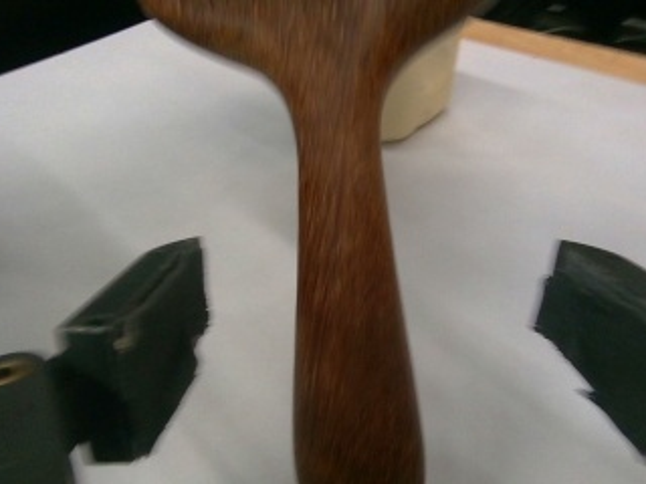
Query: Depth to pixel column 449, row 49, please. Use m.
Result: 0.283m or so.
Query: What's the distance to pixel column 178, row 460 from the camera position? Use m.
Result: Close to 0.174m.
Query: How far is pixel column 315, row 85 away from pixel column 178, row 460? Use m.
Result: It comes to 0.155m.
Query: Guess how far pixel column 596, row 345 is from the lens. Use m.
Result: The depth is 0.077m.
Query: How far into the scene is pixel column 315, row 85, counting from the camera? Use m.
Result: Looks like 0.092m.
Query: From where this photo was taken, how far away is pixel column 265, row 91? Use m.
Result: I'd say 0.370m.
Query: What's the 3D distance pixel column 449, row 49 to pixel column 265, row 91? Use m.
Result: That's roughly 0.157m.
